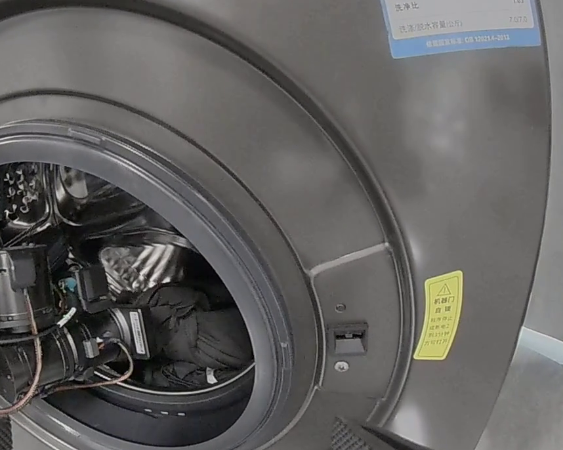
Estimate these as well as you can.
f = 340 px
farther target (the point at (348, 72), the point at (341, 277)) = point at (341, 277)
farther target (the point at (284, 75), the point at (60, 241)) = point at (60, 241)
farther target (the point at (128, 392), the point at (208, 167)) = point at (128, 392)
